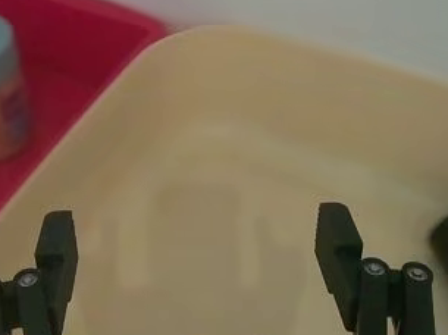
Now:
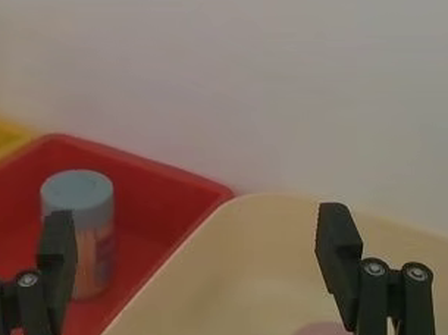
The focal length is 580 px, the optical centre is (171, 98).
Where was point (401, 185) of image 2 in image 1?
[362, 12]
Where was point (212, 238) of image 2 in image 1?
[130, 88]
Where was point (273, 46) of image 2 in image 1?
out of view
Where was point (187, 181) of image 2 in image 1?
[107, 15]
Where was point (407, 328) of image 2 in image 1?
on the gripper
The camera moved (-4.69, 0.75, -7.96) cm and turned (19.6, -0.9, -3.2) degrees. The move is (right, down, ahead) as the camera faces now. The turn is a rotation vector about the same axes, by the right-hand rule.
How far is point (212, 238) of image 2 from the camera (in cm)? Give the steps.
Match in image 1: (130, 88)
Lens distortion: small
With the camera's turn undone = (130, 88) rotated by (-19.6, 0.9, 3.2) degrees = (132, 291)
Shift in x = 132 - 212 = -80 px
Pixels from centre = 132 - 171 = -39 px
Depth = (focal length · move right - pixels from centre · move ahead) / shift = (580 · (-4.69) - (-39) · (-7.96)) / (-80) = (-2720.2 - 310.44) / (-80) = -3030.64 / (-80) = 37.9 cm
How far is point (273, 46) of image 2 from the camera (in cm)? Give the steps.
Match in image 1: out of view, so can't triangulate
Estimated depth ≈ 40.1 cm
